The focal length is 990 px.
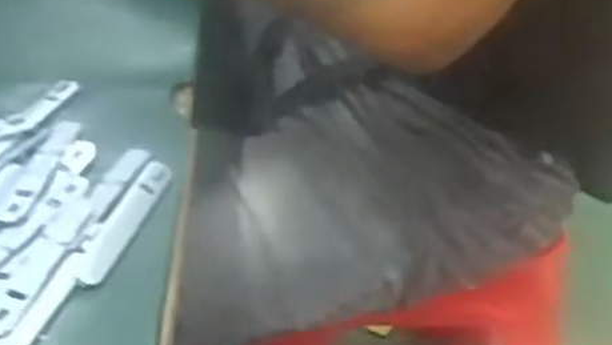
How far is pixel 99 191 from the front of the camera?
505mm

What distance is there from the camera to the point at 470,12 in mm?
625

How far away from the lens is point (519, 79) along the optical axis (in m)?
0.73

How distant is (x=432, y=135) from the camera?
0.80m

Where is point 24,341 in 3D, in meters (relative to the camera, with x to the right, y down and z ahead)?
(-0.123, 0.074, 0.423)

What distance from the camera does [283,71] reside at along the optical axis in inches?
36.73

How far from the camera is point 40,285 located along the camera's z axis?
44.6 cm

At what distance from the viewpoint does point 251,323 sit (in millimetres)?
779

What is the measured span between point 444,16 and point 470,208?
233mm

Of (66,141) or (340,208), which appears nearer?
(66,141)

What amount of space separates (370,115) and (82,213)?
372 millimetres

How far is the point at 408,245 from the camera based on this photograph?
80.2 cm

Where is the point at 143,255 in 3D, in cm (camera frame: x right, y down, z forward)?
(-8.0, 4.1, 48.2)

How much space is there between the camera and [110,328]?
439mm

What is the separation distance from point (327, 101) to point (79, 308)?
445mm

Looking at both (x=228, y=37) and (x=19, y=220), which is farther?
(x=228, y=37)

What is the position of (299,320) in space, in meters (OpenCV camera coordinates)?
(-0.005, 0.117, 0.787)

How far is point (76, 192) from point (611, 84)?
45.8 centimetres

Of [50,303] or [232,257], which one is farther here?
[232,257]

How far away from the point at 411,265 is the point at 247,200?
0.14 metres

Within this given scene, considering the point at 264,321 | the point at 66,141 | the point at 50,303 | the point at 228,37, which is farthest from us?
the point at 228,37

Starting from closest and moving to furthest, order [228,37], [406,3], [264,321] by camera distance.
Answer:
[406,3] < [264,321] < [228,37]

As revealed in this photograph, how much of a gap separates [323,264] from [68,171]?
0.31 m
